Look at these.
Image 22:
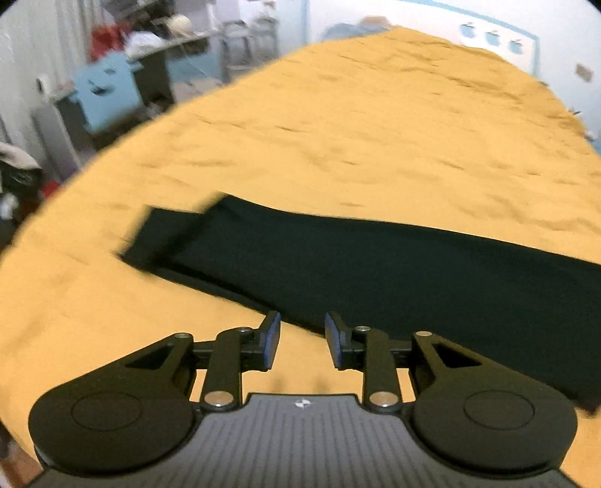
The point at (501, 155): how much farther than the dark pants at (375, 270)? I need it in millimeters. About 215 mm
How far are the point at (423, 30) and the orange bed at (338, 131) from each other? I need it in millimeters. About 1405 mm
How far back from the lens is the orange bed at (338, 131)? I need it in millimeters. About 571 mm
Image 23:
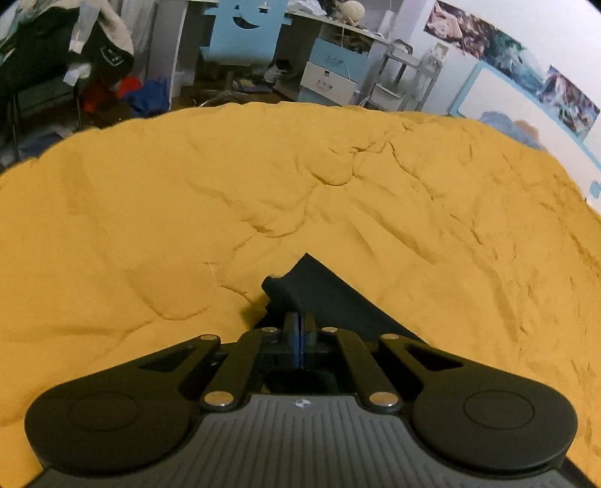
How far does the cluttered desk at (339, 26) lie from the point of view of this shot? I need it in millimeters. About 1323 mm
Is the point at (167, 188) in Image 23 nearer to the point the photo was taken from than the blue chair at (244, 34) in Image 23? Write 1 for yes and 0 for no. 1
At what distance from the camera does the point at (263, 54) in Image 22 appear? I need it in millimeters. About 1497 mm
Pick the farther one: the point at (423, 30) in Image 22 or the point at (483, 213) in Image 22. The point at (423, 30) in Image 22
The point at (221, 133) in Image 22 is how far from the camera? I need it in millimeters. About 555 mm
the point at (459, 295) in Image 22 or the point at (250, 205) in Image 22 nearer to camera The point at (459, 295) in Image 22
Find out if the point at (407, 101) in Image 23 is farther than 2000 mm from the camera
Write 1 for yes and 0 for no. 0
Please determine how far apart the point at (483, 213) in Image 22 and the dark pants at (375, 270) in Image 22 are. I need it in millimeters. About 250 mm
